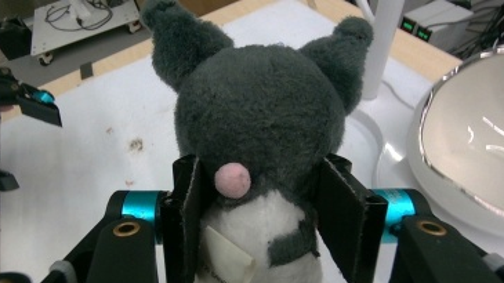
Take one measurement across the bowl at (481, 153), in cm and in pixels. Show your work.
True span ≈ 11.8 cm
Opposite edges: (463, 62), (463, 221)
Span in the image = 221 − 62 = 159 px
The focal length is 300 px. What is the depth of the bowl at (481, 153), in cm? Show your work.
Depth = focal length × true span / span in the image = 300 × 11.8 / 159 = 22.3 cm
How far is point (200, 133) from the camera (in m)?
0.09
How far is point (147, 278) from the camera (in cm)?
5.4
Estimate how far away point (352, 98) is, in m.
0.11
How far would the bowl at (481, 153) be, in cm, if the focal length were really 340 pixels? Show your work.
Depth = focal length × true span / span in the image = 340 × 11.8 / 159 = 25.2 cm
